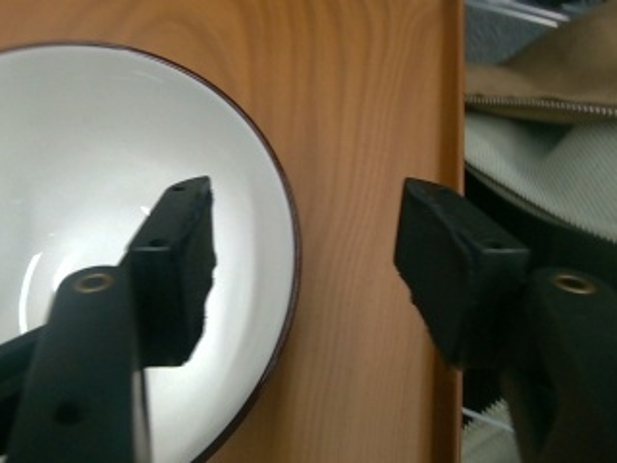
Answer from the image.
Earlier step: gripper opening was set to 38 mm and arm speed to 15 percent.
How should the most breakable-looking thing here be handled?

Gently, gripping its edge

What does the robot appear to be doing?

Probably reaching to grasp the dish's rim

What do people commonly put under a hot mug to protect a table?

A coaster

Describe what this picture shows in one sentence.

Two black gripper fingers are held above a wooden surface, with one over a glossy white dish with a dark rim, and zippered fabric lies off to the right.

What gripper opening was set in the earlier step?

The gripper opening was set to 38 mm.

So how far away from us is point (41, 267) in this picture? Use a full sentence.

From where the picture was taken, point (41, 267) is about 5.5 inches away.

